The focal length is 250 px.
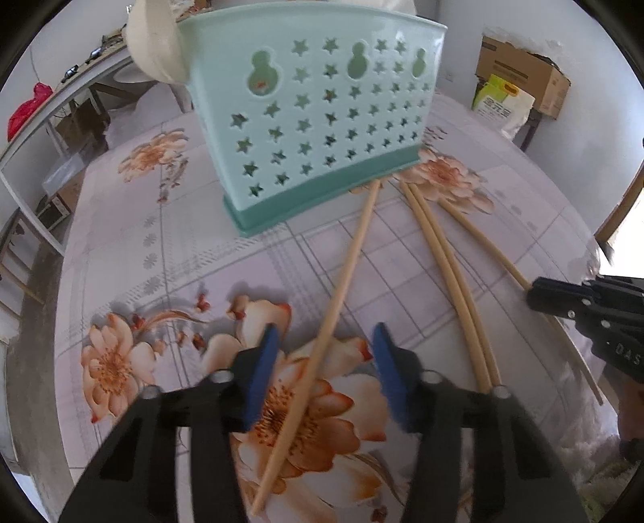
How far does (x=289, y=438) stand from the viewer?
9.9 centimetres

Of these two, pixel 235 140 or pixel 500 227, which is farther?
pixel 500 227

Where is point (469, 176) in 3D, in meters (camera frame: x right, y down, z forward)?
(0.152, -0.098, 0.211)

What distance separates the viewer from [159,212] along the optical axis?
0.186 m

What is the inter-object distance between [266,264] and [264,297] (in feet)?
0.077

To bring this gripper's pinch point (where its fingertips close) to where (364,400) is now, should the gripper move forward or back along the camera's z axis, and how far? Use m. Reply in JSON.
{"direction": "back", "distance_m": 0.020}

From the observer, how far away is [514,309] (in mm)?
132

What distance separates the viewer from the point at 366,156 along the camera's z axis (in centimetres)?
17.4

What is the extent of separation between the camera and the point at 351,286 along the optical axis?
0.145m

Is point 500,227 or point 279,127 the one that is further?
point 500,227

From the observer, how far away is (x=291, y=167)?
0.146m

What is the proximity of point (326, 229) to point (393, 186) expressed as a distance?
2.98 inches

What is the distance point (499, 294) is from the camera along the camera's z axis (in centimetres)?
13.9

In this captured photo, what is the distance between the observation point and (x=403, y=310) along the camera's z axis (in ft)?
0.447

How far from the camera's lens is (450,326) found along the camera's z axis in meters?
0.130

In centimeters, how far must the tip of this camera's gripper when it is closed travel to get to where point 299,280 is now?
3.7

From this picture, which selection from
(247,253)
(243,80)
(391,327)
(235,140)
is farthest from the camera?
(247,253)

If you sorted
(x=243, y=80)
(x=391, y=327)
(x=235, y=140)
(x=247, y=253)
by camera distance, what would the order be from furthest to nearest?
(x=247, y=253) > (x=391, y=327) > (x=235, y=140) > (x=243, y=80)

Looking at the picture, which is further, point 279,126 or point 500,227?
point 500,227

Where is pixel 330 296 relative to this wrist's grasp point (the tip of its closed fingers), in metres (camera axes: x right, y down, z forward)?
(0.005, -0.020, 0.012)

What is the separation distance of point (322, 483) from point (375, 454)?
0.030 meters

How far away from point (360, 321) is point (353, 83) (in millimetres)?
142

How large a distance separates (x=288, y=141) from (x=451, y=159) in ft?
0.634

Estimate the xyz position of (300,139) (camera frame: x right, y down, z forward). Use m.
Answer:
(-0.013, -0.078, 0.132)

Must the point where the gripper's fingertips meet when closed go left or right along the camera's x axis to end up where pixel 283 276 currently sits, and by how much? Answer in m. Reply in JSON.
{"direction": "left", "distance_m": 0.024}

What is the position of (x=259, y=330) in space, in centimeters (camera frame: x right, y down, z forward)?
(-3.5, 3.3, 13.1)

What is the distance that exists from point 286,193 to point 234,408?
13.3cm
